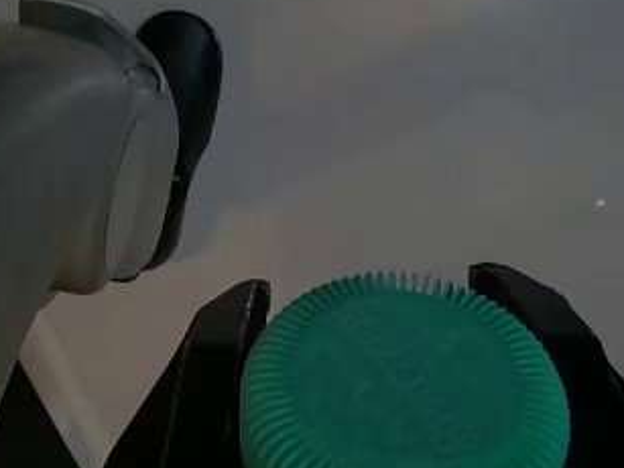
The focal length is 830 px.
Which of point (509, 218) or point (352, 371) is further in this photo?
point (509, 218)

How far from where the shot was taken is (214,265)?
0.64m

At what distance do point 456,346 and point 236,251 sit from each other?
1.871ft

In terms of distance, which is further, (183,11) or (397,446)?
(183,11)

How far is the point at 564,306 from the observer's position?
8.9 cm

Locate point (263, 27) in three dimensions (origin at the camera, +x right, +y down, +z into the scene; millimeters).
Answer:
(-36, -152, 596)

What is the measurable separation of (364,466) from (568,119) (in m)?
0.62

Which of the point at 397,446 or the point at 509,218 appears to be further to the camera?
the point at 509,218

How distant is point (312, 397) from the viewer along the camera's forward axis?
6.9 cm

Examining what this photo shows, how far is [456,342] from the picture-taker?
7.3cm

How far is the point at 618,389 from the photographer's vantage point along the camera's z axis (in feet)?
0.26

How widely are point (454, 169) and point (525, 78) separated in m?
0.09

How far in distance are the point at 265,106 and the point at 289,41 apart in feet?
0.17

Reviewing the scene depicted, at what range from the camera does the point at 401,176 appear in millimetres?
637

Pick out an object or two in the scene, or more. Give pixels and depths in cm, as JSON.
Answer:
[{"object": "green ribbed cap", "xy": [399, 440], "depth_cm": 6.6}]

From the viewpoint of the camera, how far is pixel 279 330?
0.07 metres

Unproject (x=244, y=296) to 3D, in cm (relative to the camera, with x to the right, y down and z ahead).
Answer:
(-0.8, 0.7, 9.5)

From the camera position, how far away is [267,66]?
603 mm
